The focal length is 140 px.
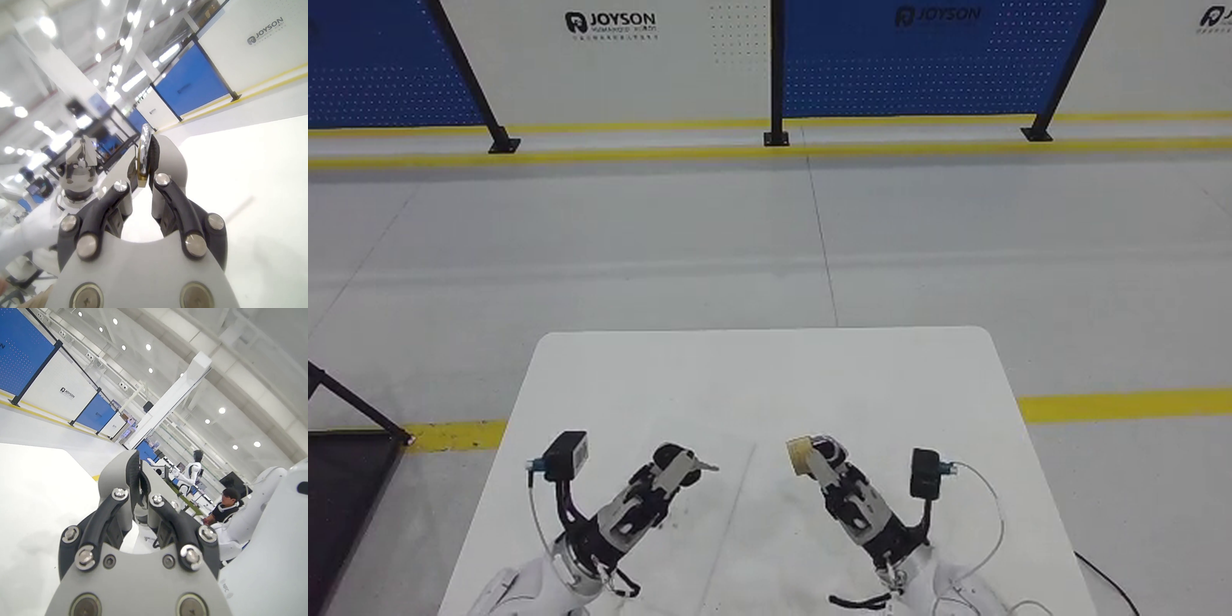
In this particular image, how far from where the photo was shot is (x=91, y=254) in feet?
0.199

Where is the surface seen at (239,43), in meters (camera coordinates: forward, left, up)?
(1.749, -1.089, 1.398)

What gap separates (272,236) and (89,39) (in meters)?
4.158

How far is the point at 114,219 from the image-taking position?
0.264ft

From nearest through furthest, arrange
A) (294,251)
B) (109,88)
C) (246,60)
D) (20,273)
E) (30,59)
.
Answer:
1. (294,251)
2. (20,273)
3. (246,60)
4. (30,59)
5. (109,88)

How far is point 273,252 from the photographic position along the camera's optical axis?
0.696 ft

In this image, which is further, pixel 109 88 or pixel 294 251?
pixel 109 88

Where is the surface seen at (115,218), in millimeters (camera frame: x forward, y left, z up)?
(81, 22, -37)

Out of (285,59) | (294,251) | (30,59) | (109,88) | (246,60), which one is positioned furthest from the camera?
(109,88)

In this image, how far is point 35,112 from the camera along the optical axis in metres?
3.631

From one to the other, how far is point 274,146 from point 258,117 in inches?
59.26

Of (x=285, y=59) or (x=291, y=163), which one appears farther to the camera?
(x=285, y=59)

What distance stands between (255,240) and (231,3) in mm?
2322

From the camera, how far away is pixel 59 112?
4187 mm

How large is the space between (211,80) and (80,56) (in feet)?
9.997

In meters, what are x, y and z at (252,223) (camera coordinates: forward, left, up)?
(0.264, -0.178, -0.125)

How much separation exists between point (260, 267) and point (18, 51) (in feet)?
11.929

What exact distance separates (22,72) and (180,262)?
12.899ft

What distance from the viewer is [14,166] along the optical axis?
439.5 cm

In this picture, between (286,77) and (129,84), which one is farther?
(129,84)

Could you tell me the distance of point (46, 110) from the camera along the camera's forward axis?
383.8 centimetres

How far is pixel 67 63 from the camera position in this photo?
7.496 ft

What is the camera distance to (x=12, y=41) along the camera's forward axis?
1.871 metres
